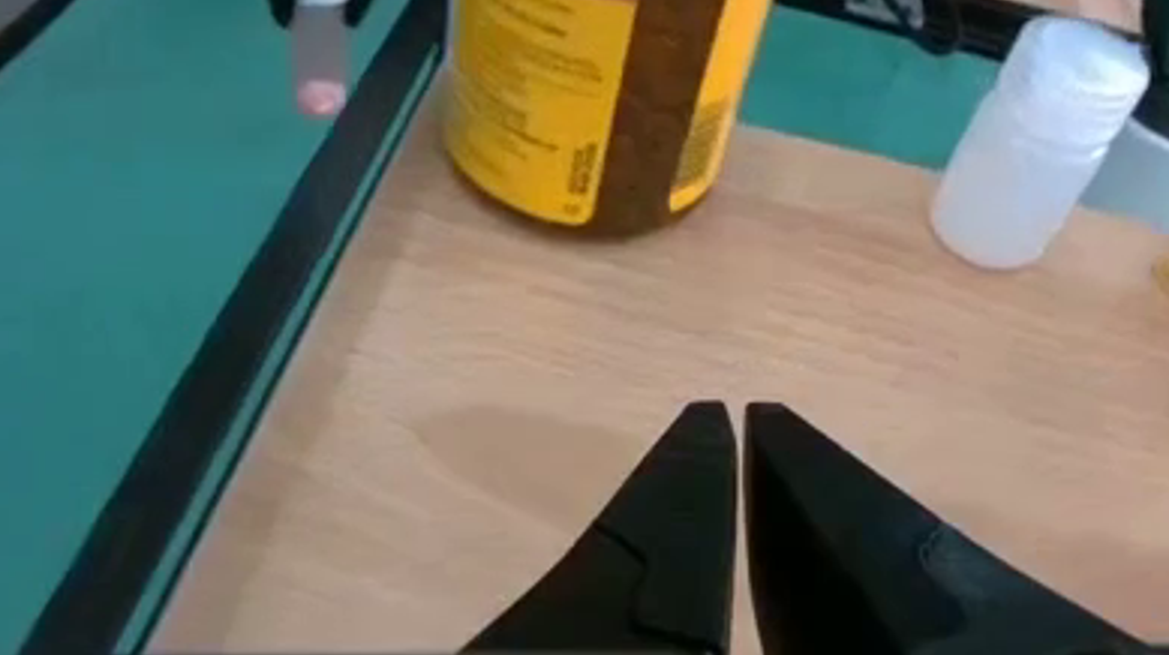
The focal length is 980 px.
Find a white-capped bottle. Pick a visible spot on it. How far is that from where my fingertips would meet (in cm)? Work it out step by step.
Where the fingertips would meet: at (758, 457), depth ≈ 10.9 cm
White-capped bottle: at (1074, 79), depth ≈ 22.7 cm
Forward = object depth - fingertip depth = 22.7 - 10.9 = 11.8 cm
Right of the fingertips ≈ 8.5 cm
Down from the fingertips ≈ -6.8 cm
Distance = √(forward² + right² + down²) = √(11.8² + 8.5² + (-6.8)²) = 16.1 cm
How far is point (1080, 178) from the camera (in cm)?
24.1
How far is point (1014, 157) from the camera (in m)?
0.241
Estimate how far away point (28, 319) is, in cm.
35.8
